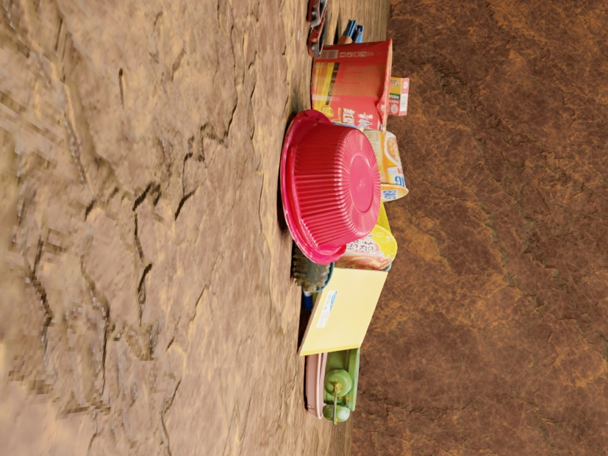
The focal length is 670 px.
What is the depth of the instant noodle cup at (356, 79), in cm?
99.2
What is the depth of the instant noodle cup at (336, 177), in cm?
83.1
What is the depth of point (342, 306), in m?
1.091
